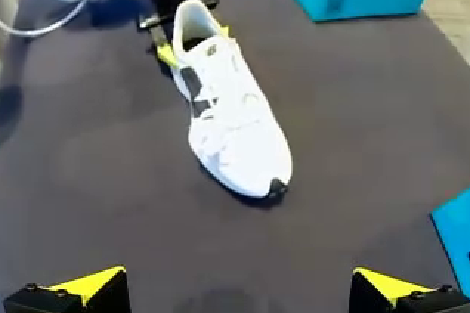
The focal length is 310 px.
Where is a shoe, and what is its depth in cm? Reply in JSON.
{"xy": [235, 136], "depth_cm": 36.1}
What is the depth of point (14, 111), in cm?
44.9
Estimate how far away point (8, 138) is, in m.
0.425
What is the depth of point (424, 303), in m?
0.073
